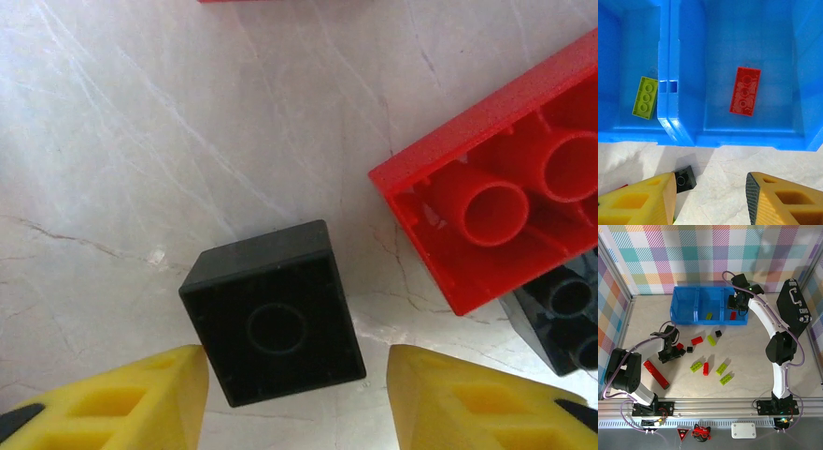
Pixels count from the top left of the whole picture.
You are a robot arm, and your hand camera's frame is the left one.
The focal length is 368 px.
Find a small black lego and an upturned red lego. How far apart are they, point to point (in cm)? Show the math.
Small black lego: at (273, 314), depth ~ 7.8 cm
Upturned red lego: at (514, 178), depth ~ 7.2 cm
Offset in the image plane ~ 5.5 cm
Depth offset = 7.8 - 7.2 = 0.6 cm
Distance = sqrt(offset in the image plane**2 + depth offset**2) = sqrt(5.5**2 + 0.6**2) = 5.5 cm
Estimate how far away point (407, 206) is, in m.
0.072
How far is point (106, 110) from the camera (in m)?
0.083
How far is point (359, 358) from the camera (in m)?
0.080
